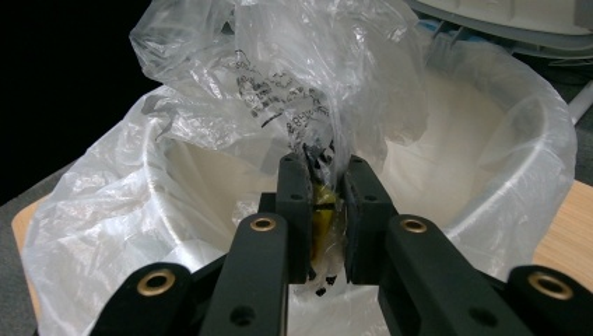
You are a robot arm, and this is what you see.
Query: Has the spot at <430, 247> got more than 40 mm of space between it and the camera?
Result: yes
Query: Has the thin plastic liner at <90, 231> got more than 200 mm of space between it and the camera?
Result: no
Query: Has the spot at <473, 39> got more than 100 mm of space between it and the camera?
Result: yes
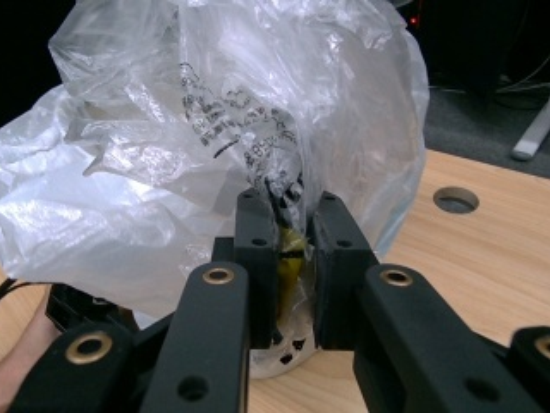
Query: Has the bag at <219, 136> got more than 200 mm of space between it and the camera?
Result: no
Query: Has the spot at <439, 66> got more than 1000 mm of space between it and the camera?
Result: yes
Query: Has the spot at <540, 269> got more than 300 mm of space between it and the camera?
Result: yes
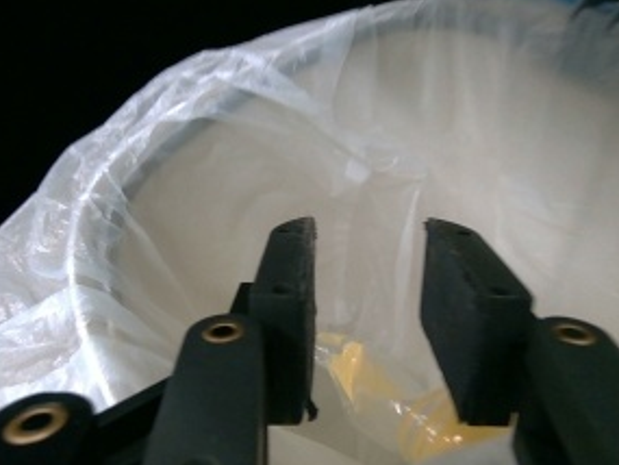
Query: Has the spot at <507, 376> got more than 30 mm of space between it and the camera?
Result: yes
Query: Has the thin white bag liner at <92, 253> got more than 67 mm of space between it and the camera?
Result: yes
Query: Has the spot at <507, 124> got more than 90 mm of space between it and the camera?
Result: yes
